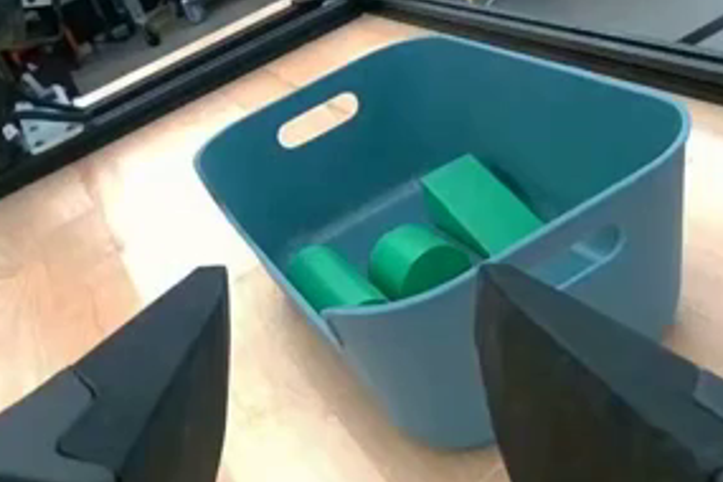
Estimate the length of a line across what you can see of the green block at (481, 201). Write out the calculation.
Actual size: about 3.4 cm
Endpoints: (450, 233), (500, 183)
Apparent size = sqrt((500 - 450)^2 + (233 - 183)^2) = 71 px
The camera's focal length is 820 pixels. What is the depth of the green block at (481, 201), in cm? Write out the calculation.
Distance from the camera = focal length * actual size / apparent size = 820 * 3.4 / 71 = 39.3 cm
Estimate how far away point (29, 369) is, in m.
0.436
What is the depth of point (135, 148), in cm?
67.4
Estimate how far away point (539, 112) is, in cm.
35.7
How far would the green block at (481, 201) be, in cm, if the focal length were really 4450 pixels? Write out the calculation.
Distance from the camera = focal length * actual size / apparent size = 4450 * 3.4 / 71 = 213.1 cm
